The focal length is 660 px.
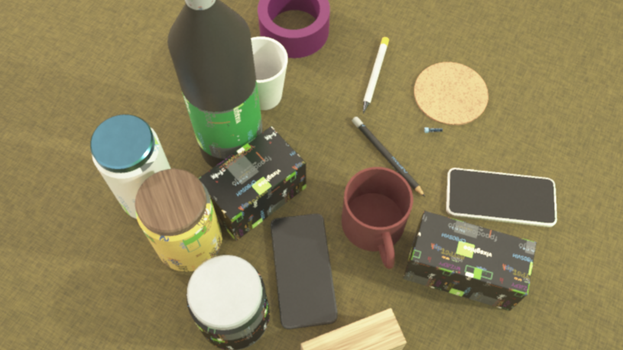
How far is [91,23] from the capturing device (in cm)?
99.8

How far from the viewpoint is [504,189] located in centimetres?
86.9

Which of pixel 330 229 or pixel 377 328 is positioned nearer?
pixel 377 328

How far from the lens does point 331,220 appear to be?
858 mm

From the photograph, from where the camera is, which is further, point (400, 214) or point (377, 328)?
point (400, 214)

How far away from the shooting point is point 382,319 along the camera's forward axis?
0.75 m

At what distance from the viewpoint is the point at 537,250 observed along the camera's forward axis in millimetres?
841

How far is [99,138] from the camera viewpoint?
0.74m

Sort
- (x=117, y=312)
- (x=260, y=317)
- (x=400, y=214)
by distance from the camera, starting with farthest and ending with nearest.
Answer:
(x=400, y=214), (x=117, y=312), (x=260, y=317)

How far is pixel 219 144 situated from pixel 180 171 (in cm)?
9.2

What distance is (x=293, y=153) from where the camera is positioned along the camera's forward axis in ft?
2.68

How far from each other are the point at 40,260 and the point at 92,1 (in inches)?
16.44

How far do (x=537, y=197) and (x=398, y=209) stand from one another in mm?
184

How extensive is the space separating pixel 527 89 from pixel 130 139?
0.56m

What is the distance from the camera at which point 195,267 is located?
0.81 metres

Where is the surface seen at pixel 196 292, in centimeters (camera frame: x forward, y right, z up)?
(70.3, -12.2, -12.5)

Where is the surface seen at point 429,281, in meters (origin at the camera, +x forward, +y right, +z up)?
(0.802, 0.143, -0.130)
